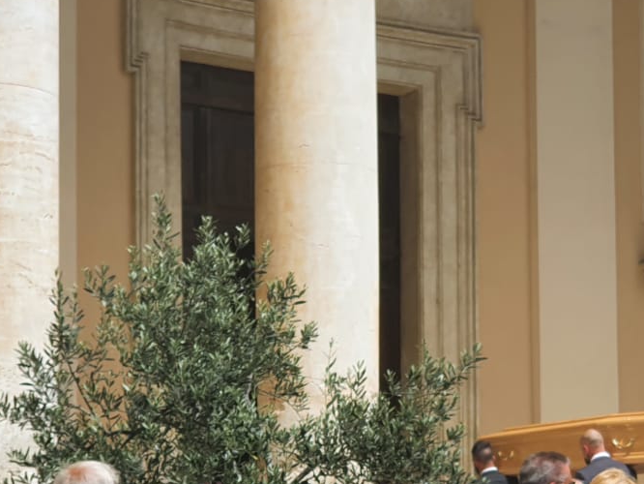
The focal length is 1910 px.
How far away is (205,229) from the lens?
7.29 m

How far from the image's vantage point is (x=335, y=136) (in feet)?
39.6

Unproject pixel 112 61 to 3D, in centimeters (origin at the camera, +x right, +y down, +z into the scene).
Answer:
(-173, -149, 1622)

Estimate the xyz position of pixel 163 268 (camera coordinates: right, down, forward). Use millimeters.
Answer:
(-562, 97, 6896)

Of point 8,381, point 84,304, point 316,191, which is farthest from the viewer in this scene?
point 84,304

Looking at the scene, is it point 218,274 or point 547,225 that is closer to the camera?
point 218,274

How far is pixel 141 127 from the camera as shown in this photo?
16.3 m

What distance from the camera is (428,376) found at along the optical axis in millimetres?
7189

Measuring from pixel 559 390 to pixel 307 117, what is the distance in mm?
6843

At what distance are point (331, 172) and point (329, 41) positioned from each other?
2.82ft

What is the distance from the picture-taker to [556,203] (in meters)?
18.5

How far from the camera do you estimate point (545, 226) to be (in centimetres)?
1840

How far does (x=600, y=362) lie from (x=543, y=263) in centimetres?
112

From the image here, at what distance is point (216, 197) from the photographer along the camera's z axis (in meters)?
17.2

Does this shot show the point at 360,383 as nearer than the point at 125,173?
Yes

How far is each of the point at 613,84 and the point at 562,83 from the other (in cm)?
61

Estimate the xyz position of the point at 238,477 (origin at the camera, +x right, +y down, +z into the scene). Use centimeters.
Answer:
(-30, 84, 680)

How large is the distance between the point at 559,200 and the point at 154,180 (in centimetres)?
434

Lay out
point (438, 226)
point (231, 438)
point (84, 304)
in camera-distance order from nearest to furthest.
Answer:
point (231, 438)
point (84, 304)
point (438, 226)

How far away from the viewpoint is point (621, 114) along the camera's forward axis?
19.0m

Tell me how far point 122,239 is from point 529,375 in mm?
4377

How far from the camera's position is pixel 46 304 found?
1028 centimetres

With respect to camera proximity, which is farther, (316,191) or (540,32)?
(540,32)
